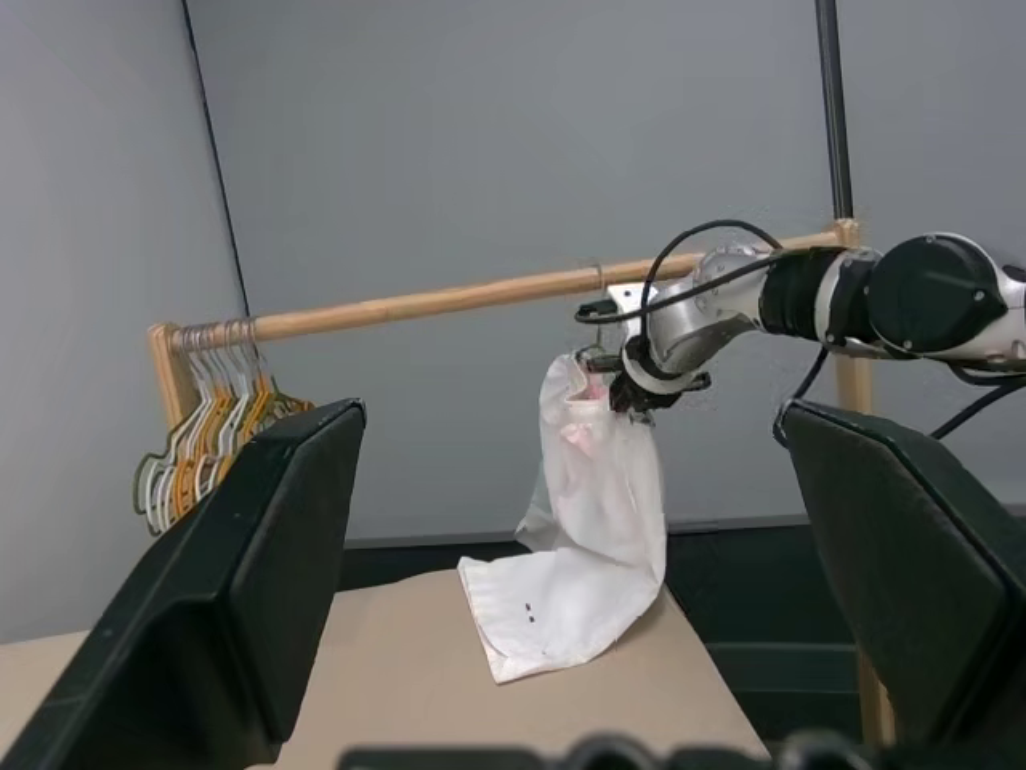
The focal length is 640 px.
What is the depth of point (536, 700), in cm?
48.0
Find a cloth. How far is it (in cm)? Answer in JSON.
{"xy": [550, 608], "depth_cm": 60.6}
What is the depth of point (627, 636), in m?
0.546
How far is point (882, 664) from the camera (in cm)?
8.0
